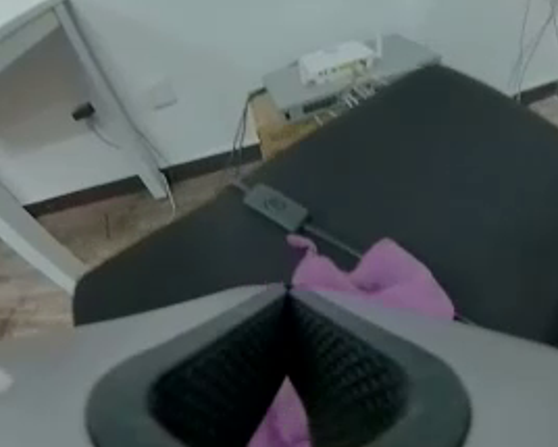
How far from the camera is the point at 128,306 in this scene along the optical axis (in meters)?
0.265

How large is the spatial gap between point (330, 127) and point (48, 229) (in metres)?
1.324

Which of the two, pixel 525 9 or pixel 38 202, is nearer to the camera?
pixel 525 9

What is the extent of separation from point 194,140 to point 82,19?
0.521 metres

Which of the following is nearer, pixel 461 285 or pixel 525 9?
pixel 461 285

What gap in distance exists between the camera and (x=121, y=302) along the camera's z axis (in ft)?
0.883

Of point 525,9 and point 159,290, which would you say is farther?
point 525,9

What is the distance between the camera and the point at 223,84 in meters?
0.871

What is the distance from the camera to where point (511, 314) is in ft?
0.642

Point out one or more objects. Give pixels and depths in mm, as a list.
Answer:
- purple cloth (382, 281): 217 mm

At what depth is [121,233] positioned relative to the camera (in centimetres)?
107.4

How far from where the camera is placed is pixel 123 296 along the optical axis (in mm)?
273

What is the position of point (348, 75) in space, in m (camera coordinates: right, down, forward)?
(0.164, -0.336, 0.656)

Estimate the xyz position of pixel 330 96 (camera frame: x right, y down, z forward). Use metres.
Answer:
(0.115, -0.280, 0.652)

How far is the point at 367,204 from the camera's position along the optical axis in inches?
10.63

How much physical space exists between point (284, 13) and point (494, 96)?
25.58 inches

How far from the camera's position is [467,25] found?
71.1 cm

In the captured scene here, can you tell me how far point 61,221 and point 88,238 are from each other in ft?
0.708
